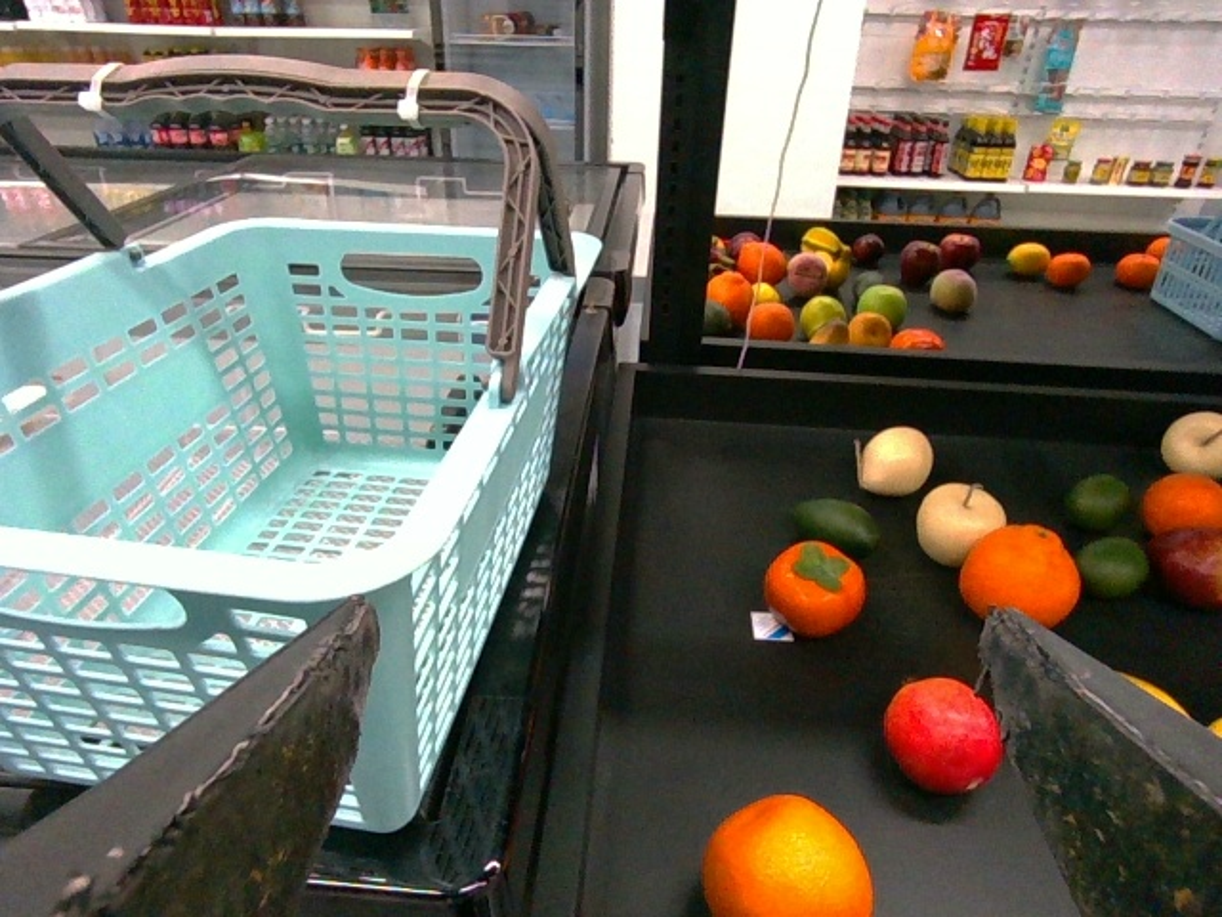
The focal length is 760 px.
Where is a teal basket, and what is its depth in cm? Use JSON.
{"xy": [1190, 276], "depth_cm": 138.4}
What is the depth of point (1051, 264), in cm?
155.9
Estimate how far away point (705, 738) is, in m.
0.582
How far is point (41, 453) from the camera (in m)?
0.379
